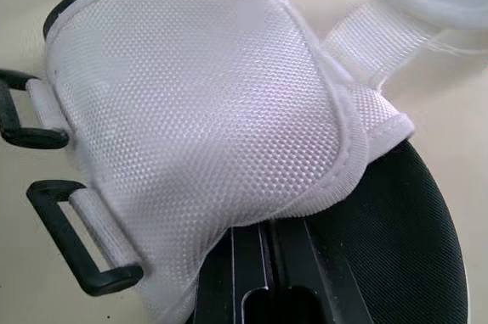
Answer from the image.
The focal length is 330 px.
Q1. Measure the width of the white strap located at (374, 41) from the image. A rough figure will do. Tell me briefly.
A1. I'd estimate 23 mm.

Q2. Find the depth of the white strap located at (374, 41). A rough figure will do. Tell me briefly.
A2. I'd say 94 mm.

